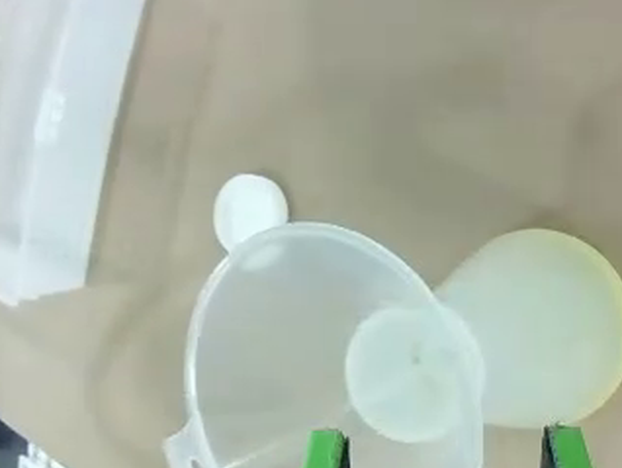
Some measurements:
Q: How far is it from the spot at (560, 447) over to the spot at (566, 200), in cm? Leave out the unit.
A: 25.6
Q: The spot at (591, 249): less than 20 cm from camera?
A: No
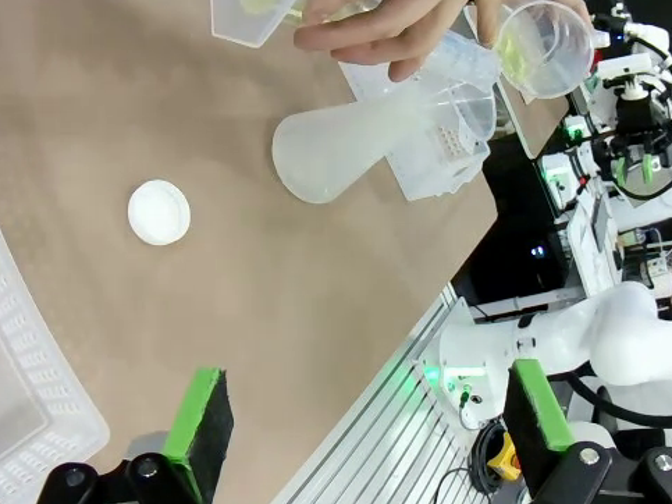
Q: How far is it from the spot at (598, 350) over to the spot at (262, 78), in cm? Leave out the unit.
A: 62.4
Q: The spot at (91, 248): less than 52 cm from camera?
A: Yes
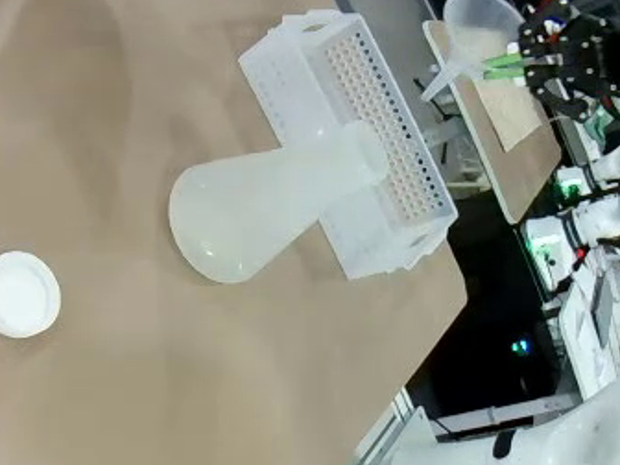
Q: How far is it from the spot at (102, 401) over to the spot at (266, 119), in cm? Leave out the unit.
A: 37.7
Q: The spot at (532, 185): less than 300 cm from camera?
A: Yes
